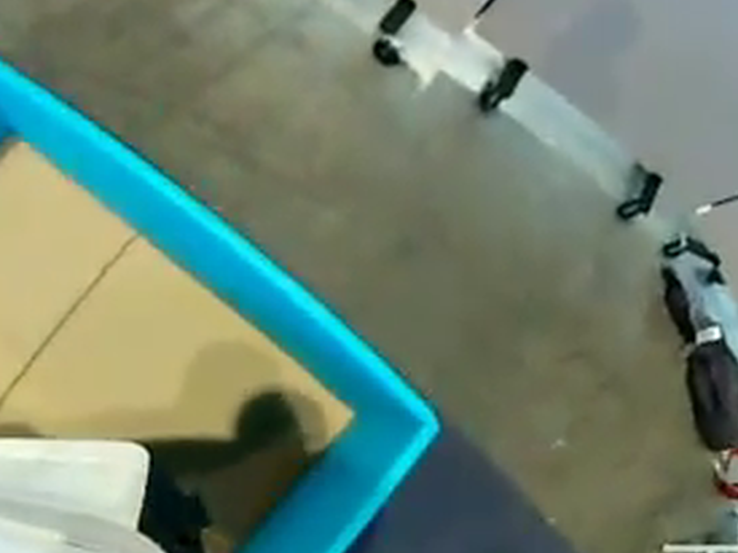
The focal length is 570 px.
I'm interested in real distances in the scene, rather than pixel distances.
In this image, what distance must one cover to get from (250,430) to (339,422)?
6.7 centimetres

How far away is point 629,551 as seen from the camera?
140.6 cm

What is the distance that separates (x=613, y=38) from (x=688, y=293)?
845 mm

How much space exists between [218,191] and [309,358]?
0.93 m

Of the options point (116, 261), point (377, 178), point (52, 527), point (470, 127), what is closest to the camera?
point (52, 527)

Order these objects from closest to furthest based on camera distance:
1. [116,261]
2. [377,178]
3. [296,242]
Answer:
[116,261], [296,242], [377,178]

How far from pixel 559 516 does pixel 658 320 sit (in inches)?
26.25

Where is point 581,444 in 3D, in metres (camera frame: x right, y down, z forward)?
(0.584, 0.407, 1.397)

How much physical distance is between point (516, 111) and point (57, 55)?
1.20 m

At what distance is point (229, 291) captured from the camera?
0.37 m

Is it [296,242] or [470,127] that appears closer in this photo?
[296,242]

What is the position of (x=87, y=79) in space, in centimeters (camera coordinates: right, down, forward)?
(-62.8, -51.0, 118.4)

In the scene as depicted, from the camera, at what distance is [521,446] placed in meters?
1.33

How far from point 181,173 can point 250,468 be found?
95.1 cm

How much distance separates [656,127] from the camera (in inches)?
52.81

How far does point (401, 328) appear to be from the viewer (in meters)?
1.28

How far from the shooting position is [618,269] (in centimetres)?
154.5

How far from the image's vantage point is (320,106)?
52.84 inches

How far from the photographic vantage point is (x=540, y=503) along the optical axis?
132.3 centimetres

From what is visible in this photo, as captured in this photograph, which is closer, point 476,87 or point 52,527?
point 52,527

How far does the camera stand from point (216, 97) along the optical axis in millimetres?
1267

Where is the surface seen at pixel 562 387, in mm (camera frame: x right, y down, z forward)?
(513, 261, 1404)

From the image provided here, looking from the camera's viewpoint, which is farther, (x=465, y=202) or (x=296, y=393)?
(x=465, y=202)
